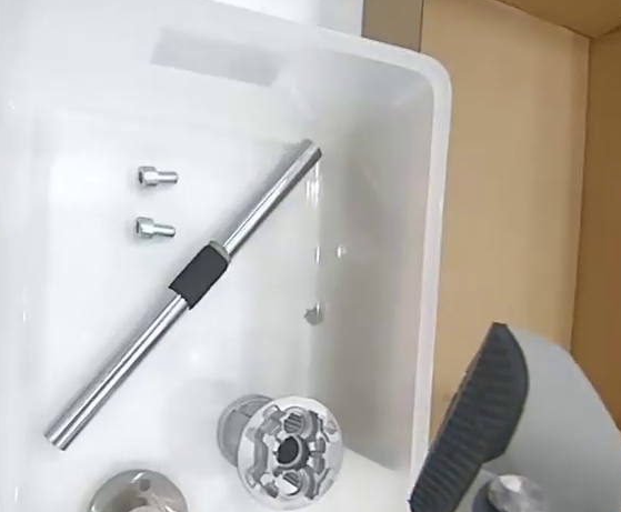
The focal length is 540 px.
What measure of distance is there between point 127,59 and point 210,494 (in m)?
0.248

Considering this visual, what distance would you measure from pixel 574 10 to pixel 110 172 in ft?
1.165

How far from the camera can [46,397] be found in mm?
265

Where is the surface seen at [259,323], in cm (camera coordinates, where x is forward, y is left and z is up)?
(32.2, 3.2, -4.4)

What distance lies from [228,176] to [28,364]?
0.156m

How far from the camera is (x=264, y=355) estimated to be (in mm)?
322

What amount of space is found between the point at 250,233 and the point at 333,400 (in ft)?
0.363

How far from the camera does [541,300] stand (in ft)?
1.391

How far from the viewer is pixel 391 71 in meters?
0.264

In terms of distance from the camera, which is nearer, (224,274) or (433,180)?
(433,180)

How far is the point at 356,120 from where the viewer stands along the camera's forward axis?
0.306 metres

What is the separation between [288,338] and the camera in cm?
32.9

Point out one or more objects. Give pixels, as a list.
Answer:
- clear bin (429, 224)

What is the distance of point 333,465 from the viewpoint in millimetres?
270

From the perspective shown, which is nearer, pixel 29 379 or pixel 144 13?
pixel 144 13

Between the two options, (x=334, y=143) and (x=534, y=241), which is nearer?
(x=334, y=143)

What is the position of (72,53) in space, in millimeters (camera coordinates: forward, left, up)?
(254, 117, 99)

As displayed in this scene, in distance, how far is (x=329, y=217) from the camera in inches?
13.06
